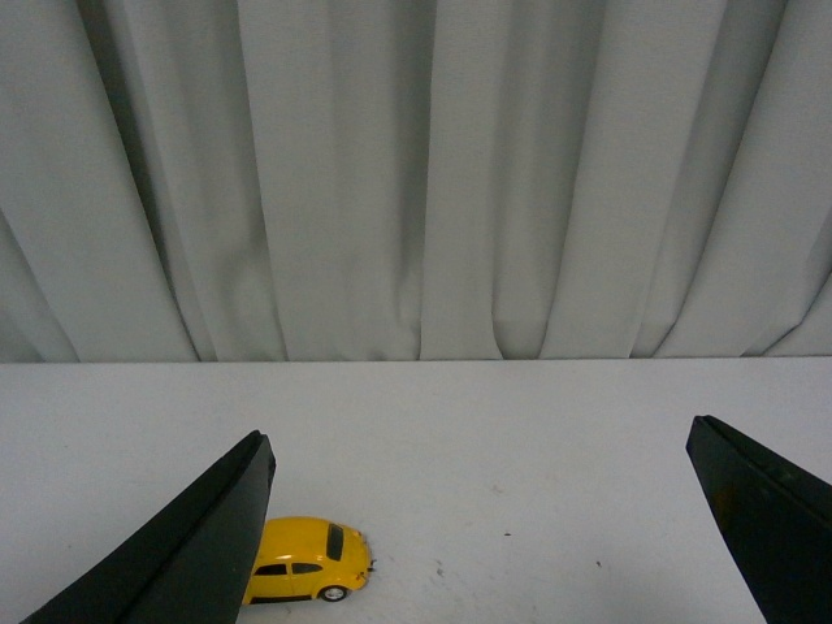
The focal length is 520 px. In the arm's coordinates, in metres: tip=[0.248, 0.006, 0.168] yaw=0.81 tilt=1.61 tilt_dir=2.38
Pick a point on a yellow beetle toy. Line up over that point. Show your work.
Yellow beetle toy: at (310, 562)
Going straight down, the gripper lands: below the picture
Offset right in the picture ≈ -0.079 m
Offset up in the picture ≈ 0.137 m
Picture right, in the arm's axes = (cos(yaw), sin(yaw)) = (cos(0.81), sin(0.81)) = (0.689, 0.724)
Picture up, in the arm's axes = (-sin(yaw), cos(yaw)) = (-0.724, 0.689)
Move = offset right · picture right + offset up · picture up = -0.079 · (0.689, 0.724) + 0.137 · (-0.724, 0.689) = (-0.154, 0.037) m
New position = tip + move = (0.248, 0.006) + (-0.154, 0.037) = (0.094, 0.043) m
Length of the move = √((-0.154)² + 0.037²) = 0.158 m
Already lined up (within 0.02 m)? 0.158 ≥ 0.02, so no
